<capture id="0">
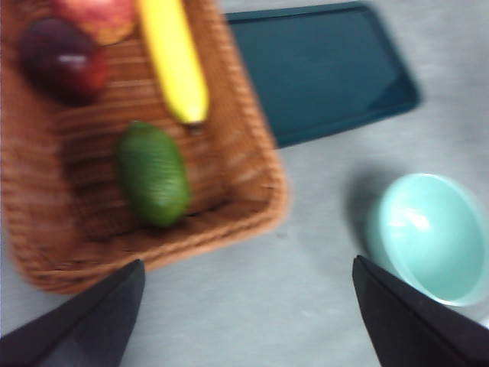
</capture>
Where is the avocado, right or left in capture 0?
left
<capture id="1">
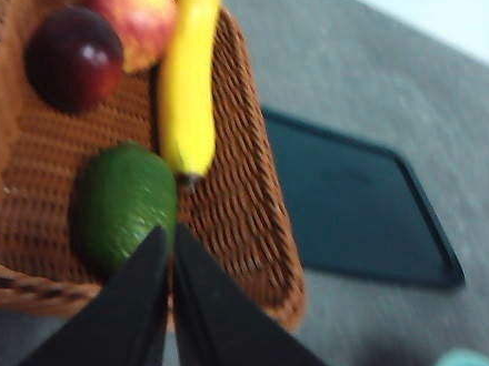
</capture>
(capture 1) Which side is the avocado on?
left
